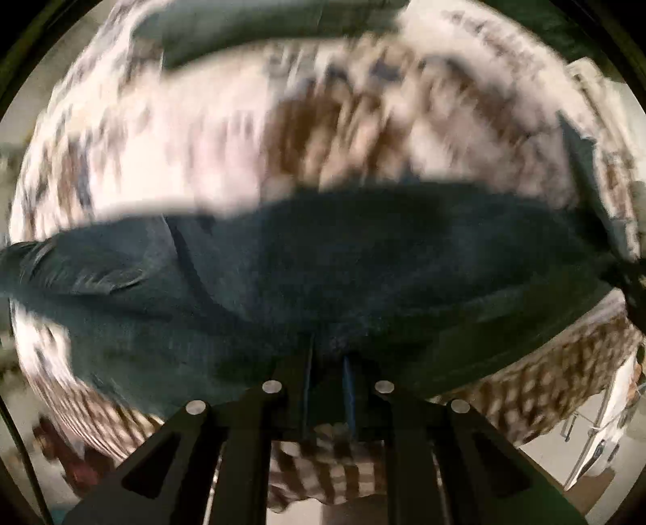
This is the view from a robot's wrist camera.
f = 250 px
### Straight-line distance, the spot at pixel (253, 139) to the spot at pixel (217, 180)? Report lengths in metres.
0.051 metres

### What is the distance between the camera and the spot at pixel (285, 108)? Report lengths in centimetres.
20.1 centimetres

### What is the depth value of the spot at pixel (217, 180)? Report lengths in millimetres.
196 millimetres

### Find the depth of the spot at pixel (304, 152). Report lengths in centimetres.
19.7 centimetres

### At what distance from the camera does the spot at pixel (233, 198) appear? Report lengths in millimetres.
195 millimetres

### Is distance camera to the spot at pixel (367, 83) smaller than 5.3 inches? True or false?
false

